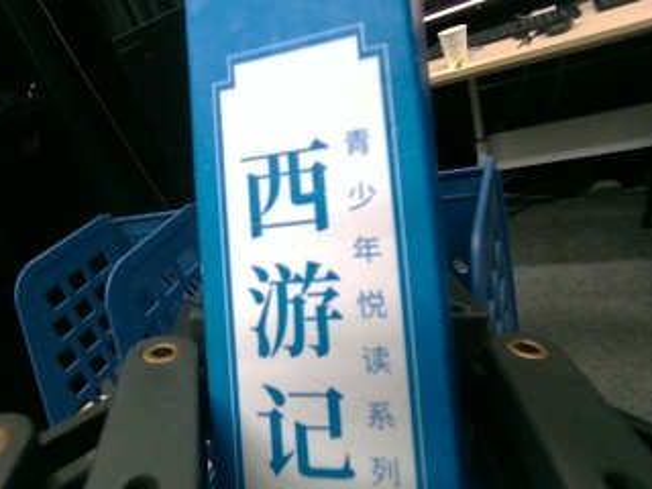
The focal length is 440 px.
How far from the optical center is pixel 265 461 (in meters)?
0.069

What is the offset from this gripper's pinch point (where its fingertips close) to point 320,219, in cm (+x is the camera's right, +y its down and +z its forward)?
(0.2, -1.0, -4.5)

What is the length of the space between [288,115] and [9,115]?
133.5 cm

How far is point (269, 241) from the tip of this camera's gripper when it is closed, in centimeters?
4.4

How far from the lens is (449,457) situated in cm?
6.3

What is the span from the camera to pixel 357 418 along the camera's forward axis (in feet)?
0.218

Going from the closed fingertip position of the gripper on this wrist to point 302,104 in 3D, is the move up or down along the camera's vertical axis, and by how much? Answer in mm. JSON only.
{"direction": "up", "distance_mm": 28}

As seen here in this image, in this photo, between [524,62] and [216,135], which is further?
[524,62]

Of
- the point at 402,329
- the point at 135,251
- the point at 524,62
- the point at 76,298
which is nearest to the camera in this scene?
the point at 402,329

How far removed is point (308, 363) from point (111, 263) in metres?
0.266

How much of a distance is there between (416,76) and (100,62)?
147.7cm

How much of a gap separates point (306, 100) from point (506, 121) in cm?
190.0

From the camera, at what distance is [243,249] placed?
7.1 centimetres

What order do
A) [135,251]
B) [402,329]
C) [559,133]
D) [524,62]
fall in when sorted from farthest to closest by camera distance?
[559,133] > [524,62] > [135,251] > [402,329]

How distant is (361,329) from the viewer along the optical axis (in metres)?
0.066

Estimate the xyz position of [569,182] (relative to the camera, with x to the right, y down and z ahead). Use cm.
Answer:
(102.5, -26.4, 197.9)

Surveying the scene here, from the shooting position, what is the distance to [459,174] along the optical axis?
0.667 feet

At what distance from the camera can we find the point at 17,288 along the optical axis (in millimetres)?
236

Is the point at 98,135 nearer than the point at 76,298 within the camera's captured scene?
No

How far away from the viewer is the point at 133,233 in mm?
298

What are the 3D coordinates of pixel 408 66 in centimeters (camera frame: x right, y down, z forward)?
(1.2, -2.6, 6.5)

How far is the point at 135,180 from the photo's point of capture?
1368 mm

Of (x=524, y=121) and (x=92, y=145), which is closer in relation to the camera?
(x=92, y=145)

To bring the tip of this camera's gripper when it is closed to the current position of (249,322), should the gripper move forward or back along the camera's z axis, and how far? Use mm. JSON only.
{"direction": "back", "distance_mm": 42}

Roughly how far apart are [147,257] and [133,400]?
0.178m

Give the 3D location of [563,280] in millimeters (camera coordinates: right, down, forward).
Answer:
(777, 118, 1538)
